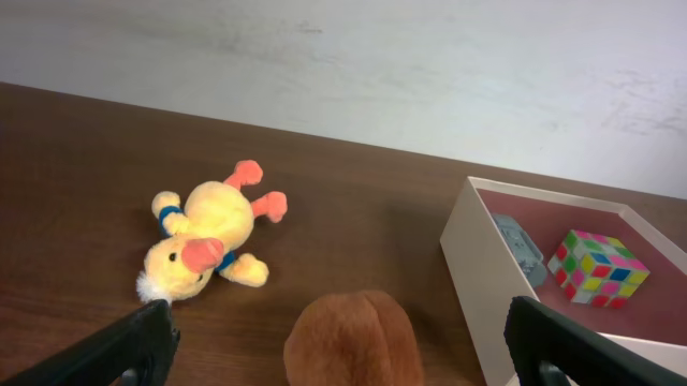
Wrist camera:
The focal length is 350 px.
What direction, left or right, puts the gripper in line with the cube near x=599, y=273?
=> Right, no doubt.
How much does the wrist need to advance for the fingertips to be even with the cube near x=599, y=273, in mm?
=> 205mm forward.
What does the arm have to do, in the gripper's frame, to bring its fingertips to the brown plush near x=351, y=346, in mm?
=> You'd move 4mm right, 85mm down and 61mm forward.
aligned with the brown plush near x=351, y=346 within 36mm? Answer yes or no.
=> No.
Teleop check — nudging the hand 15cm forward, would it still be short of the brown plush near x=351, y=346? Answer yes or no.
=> No.
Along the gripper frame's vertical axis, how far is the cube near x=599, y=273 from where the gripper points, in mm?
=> It's 152mm down in the gripper's frame.
